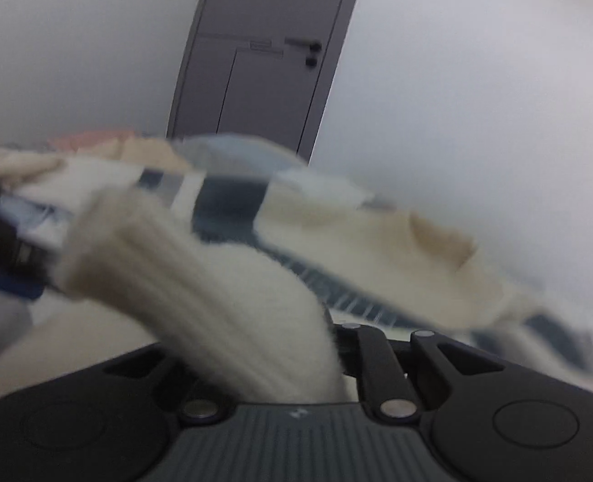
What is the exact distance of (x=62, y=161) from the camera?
411 mm

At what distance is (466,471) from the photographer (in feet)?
0.128

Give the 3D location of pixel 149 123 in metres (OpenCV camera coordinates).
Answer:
(-0.858, -0.682, 1.761)

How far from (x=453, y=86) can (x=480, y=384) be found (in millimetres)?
1210

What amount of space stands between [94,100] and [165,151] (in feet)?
3.939

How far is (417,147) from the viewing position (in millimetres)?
1139

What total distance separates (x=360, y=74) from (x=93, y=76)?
127.9 centimetres

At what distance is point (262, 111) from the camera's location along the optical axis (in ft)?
4.850

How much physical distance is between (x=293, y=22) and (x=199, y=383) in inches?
61.30

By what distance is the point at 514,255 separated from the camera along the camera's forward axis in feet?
3.367

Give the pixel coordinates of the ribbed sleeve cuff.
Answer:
[149,263]

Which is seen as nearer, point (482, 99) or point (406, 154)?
point (482, 99)

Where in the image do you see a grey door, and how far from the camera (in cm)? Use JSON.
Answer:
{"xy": [259, 63], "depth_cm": 141.7}

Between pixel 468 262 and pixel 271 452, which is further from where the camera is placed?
pixel 468 262

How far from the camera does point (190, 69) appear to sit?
5.478ft

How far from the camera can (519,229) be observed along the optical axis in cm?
99.5

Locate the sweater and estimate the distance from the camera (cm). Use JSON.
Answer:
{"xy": [363, 231], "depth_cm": 47.6}

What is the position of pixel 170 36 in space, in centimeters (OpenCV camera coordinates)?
(-70.9, -113.7, 154.7)

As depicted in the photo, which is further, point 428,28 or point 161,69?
point 161,69

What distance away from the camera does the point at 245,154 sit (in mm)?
767
